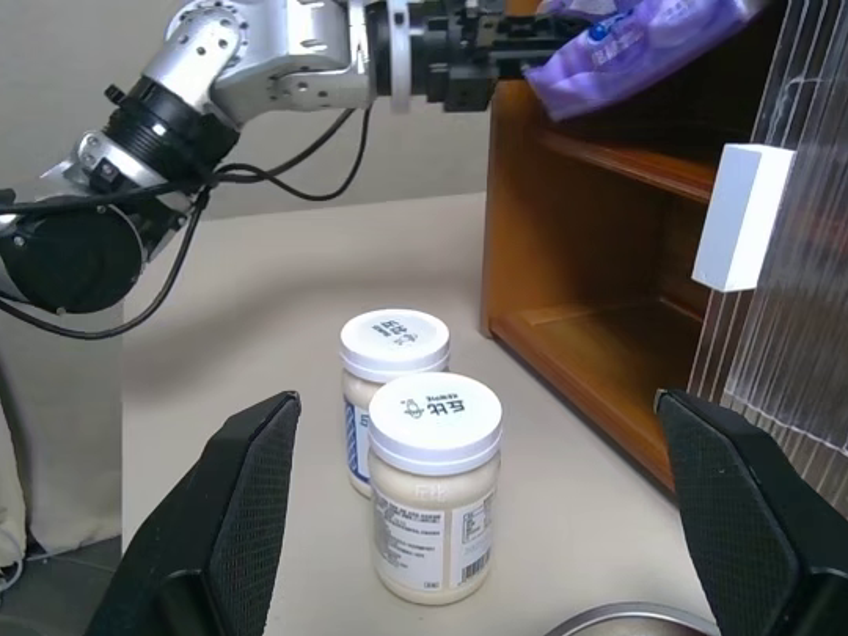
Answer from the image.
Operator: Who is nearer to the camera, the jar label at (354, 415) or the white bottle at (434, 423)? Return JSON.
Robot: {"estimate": "white bottle"}
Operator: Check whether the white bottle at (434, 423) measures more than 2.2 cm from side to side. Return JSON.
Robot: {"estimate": true}
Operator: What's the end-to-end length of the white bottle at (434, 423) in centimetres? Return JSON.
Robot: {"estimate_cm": 9.5}
